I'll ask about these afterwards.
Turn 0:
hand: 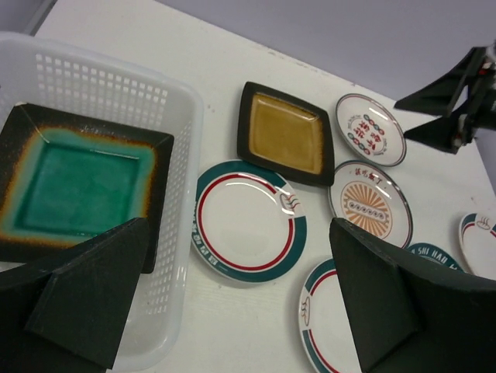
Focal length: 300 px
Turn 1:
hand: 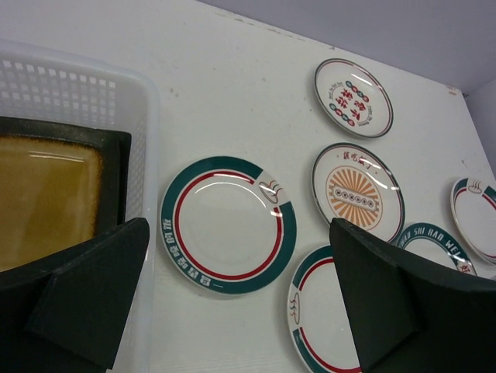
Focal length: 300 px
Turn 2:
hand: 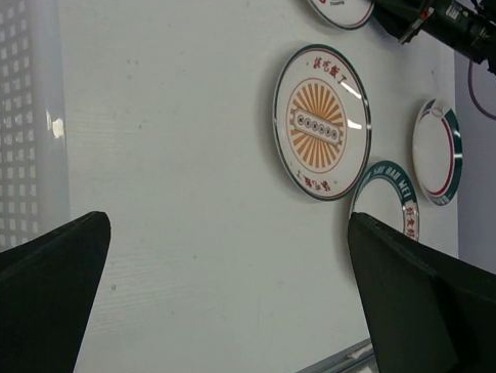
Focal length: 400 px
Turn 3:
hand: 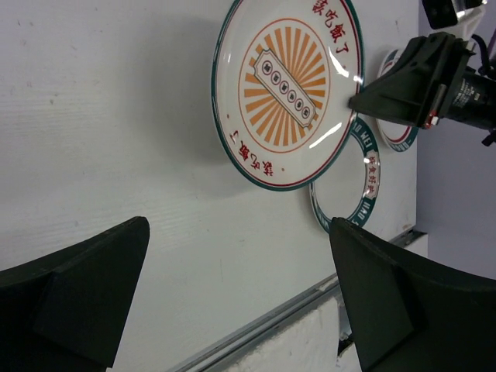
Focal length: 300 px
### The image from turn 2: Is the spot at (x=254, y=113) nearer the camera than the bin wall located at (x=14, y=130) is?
no

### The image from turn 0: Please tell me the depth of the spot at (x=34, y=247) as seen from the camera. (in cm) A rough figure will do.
33 cm

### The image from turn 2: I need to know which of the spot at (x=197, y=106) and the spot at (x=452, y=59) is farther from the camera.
the spot at (x=452, y=59)

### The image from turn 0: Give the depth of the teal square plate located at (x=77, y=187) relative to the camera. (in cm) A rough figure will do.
38 cm

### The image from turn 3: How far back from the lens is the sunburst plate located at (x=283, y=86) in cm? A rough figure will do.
27 cm

